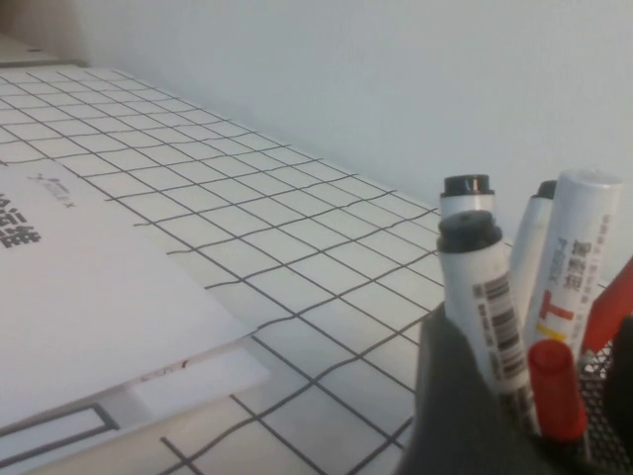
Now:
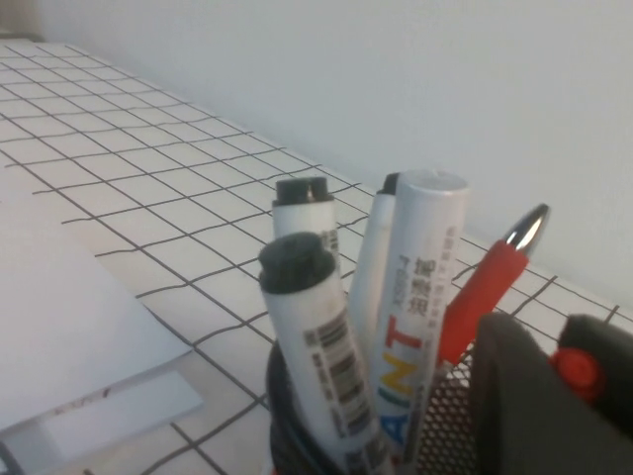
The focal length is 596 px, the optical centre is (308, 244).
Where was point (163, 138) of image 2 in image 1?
[208, 151]
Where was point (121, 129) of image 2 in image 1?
[168, 144]
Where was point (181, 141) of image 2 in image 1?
[224, 154]
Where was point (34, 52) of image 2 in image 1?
[82, 77]
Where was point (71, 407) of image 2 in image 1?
[155, 375]
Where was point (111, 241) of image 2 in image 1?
[169, 243]
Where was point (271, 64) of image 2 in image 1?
[308, 80]
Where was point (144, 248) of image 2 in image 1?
[199, 249]
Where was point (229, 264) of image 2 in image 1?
[278, 263]
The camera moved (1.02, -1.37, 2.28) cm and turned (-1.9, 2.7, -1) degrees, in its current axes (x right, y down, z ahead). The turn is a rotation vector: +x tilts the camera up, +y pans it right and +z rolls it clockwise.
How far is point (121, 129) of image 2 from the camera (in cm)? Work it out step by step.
Same point in image 1: (168, 144)
Lens distortion: small
With the camera's turn undone = (168, 144) rotated by (1.9, -2.7, 1) degrees = (139, 119)
Parallax in x = 139 - 121 = 18 px
Pixels from centre = 139 - 308 = -169 px
Depth = (focal length * move right - pixels from centre * move ahead) / parallax = (596 * 1.02 - (-169) * 2.28) / 18 = (607.92 - (-385.32)) / 18 = 993.24 / 18 = 55.2 cm
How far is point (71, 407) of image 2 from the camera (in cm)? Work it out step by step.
Same point in image 1: (155, 375)
Lens distortion: small
With the camera's turn undone = (155, 375) rotated by (1.9, -2.7, 1) degrees = (124, 353)
Parallax in y = 353 - 407 = -54 px
Pixels from centre = 353 - 244 = 109 px
Depth = (focal length * move down - pixels from centre * move ahead) / parallax = (596 * (-1.37) - 109 * 2.28) / (-54) = (-816.52 - 248.52) / (-54) = -1065.04 / (-54) = 19.7 cm
